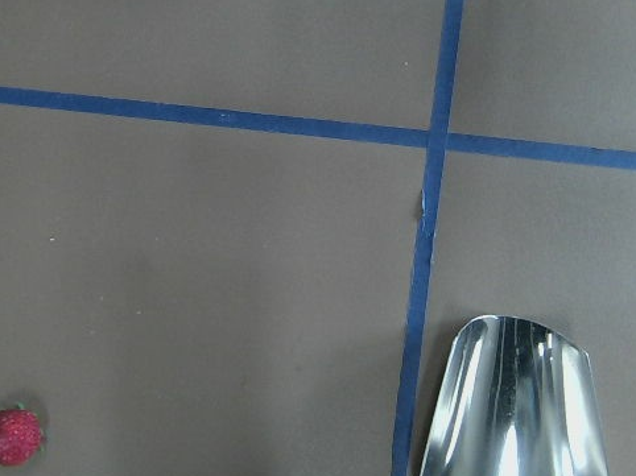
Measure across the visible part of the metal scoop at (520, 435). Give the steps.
Physical size ≈ 9.1 cm
Opposite edges: (429, 435), (601, 435)
Apparent size = 601 − 429 = 172 px
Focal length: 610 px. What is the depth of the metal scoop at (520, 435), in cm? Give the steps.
Depth = focal length × physical size ÷ apparent size = 610 × 9.1 ÷ 172 = 32.3 cm
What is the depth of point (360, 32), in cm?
34.6
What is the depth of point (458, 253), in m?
0.343
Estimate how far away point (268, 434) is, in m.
0.348
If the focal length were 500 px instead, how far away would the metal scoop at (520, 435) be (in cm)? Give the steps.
Depth = focal length × physical size ÷ apparent size = 500 × 9.1 ÷ 172 = 26.5 cm
